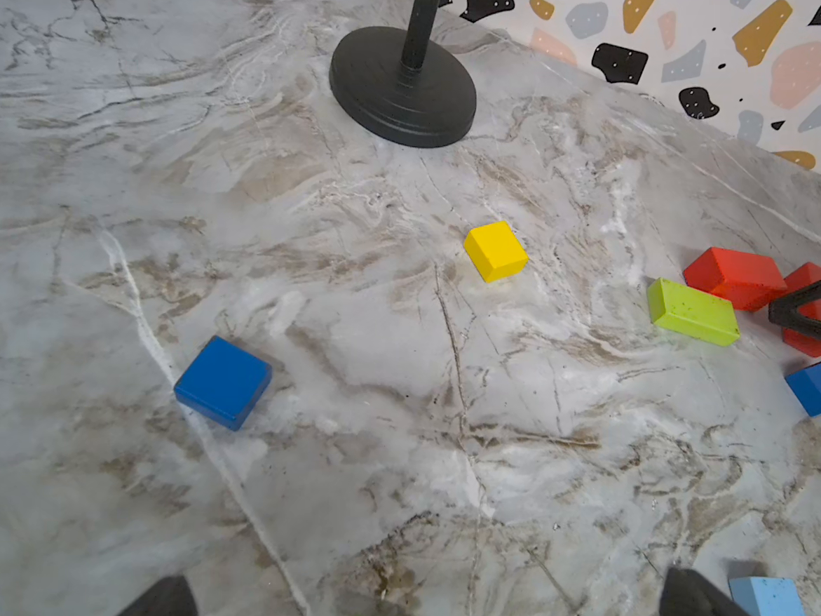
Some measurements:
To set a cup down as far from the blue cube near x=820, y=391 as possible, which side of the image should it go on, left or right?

left

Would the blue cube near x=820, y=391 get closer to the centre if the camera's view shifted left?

no

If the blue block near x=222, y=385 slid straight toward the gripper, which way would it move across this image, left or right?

right

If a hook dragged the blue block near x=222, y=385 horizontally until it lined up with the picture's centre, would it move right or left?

right

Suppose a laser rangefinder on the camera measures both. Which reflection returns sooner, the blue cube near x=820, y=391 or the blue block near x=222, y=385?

the blue block

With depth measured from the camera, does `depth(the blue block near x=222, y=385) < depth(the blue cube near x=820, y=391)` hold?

yes

